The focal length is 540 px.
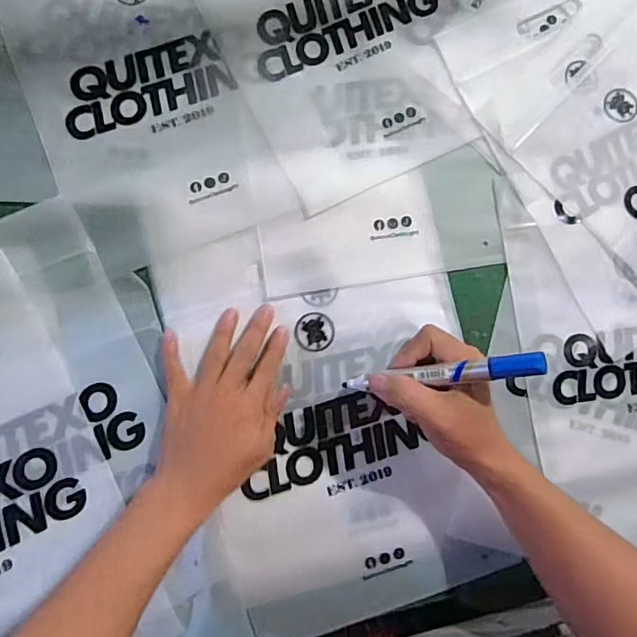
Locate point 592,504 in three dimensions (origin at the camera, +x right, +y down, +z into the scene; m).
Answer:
(0.262, 0.177, 0.496)

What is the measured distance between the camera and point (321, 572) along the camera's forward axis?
485 millimetres

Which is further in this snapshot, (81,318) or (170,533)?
(81,318)

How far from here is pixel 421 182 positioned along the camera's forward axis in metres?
0.515

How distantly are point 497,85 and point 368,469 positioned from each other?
0.398 m

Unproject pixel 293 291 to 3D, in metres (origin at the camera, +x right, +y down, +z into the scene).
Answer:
(-0.022, -0.025, 0.504)

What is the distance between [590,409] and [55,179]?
54.5 cm

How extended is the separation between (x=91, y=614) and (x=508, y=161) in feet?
1.678

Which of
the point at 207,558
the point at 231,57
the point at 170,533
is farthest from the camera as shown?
the point at 231,57

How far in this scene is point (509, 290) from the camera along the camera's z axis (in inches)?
20.06

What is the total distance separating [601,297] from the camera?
511 millimetres

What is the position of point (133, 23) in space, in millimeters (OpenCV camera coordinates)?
(-178, -288, 530)

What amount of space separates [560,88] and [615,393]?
31.3 centimetres

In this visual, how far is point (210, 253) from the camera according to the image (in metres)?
0.496

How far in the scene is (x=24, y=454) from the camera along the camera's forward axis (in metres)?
0.472

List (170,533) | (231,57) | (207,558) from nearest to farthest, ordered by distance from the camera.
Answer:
(170,533) < (207,558) < (231,57)

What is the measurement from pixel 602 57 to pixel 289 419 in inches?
19.05

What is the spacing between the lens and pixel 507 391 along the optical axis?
50.3 cm

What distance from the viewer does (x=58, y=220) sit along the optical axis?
0.492m

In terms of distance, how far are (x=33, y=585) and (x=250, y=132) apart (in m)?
0.434

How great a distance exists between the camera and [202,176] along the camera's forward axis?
0.502m
